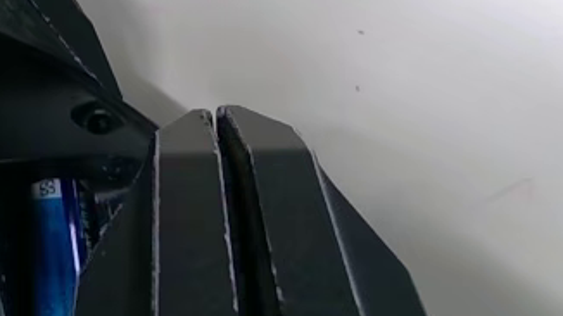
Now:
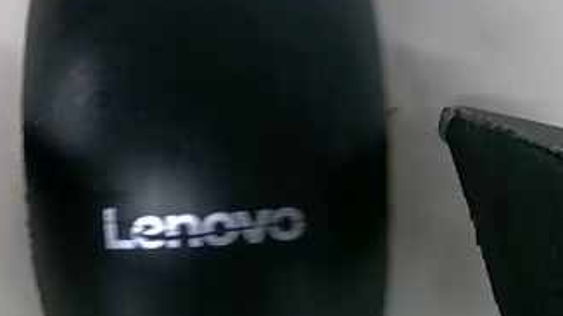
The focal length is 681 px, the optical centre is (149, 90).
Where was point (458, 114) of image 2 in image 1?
on the gripper
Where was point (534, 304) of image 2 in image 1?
on the gripper
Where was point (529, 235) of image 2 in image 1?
on the gripper
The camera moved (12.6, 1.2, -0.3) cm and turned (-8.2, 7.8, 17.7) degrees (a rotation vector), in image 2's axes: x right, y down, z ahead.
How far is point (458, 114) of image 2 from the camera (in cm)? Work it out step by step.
In image 1: it moves with the camera, so can't triangulate
Estimated depth ~ 10.1 cm
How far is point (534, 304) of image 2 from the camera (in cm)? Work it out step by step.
In image 1: it moves with the camera, so can't triangulate
Estimated depth ~ 7.8 cm
